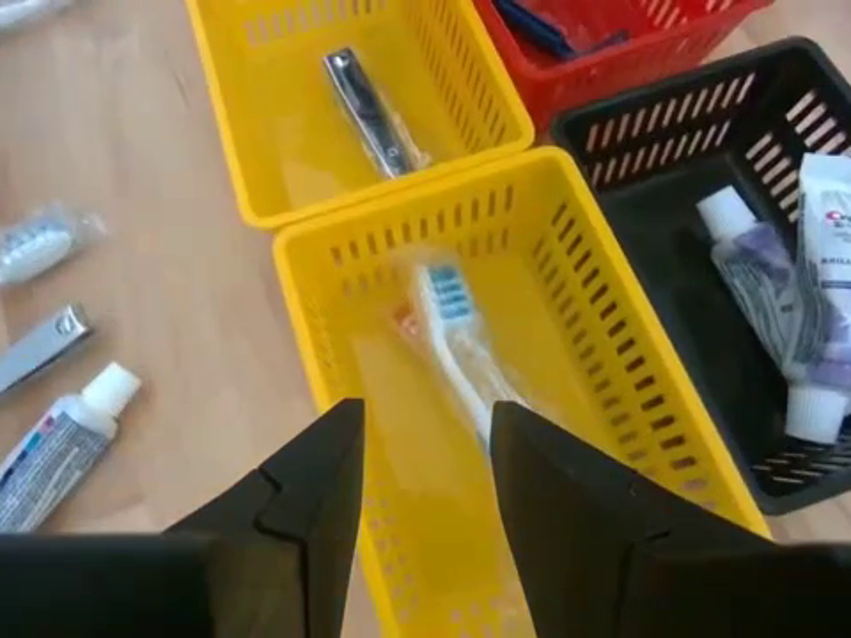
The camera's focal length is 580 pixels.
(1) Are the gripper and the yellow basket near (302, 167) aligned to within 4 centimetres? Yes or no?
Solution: no
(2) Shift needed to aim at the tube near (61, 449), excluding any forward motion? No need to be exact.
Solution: left 14 centimetres and down 7 centimetres
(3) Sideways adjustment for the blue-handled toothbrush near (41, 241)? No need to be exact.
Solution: left 17 centimetres
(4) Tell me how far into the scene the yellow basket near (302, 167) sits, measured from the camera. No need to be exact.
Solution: 28 centimetres
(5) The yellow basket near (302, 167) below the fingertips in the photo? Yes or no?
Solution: no
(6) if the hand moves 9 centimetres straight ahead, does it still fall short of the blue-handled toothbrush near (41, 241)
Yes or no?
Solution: yes
